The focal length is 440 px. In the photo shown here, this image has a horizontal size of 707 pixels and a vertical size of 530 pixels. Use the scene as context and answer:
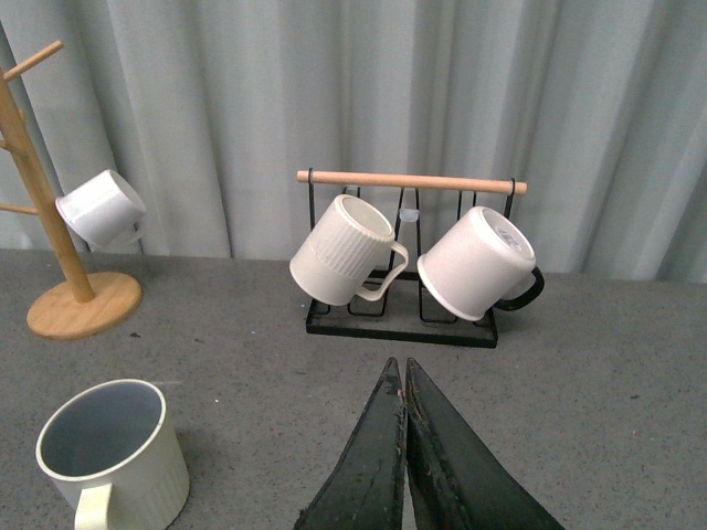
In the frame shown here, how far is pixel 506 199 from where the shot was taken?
0.494 m

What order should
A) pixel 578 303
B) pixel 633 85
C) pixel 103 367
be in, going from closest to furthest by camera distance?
1. pixel 103 367
2. pixel 633 85
3. pixel 578 303

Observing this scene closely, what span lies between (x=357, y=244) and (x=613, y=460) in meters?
0.302

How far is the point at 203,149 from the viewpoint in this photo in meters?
0.583

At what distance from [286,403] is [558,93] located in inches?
19.51

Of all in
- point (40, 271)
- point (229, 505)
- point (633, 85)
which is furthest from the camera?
point (40, 271)

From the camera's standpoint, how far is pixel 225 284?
0.613 m

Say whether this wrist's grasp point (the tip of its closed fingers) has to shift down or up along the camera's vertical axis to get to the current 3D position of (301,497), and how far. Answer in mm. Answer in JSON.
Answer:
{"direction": "down", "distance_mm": 162}

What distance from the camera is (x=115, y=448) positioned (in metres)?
0.346

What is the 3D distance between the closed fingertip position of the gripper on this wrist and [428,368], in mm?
396

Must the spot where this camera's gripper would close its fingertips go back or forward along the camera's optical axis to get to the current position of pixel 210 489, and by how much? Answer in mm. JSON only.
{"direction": "forward", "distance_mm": 260}

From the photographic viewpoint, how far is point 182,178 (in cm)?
60.2

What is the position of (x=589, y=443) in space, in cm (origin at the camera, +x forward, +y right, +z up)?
(39.9, 21.5, -15.8)

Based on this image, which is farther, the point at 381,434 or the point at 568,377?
the point at 568,377

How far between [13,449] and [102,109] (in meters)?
0.419

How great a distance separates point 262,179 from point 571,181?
42.0 cm

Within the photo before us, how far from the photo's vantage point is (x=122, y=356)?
49.4cm

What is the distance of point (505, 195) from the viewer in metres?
0.493

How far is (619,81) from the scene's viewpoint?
506 millimetres

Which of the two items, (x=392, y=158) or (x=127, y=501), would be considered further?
(x=392, y=158)

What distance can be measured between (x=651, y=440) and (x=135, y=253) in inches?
27.68

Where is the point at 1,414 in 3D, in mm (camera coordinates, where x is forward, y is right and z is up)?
(425, -344, -141)

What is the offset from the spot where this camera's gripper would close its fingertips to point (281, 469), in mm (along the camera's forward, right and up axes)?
(276, -71, -149)

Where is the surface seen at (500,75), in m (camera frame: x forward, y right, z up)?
(0.519, 0.174, 0.232)

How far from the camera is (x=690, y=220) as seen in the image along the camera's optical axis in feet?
2.013

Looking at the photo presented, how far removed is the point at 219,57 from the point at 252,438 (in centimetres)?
43.9

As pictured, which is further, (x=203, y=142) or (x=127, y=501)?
(x=203, y=142)
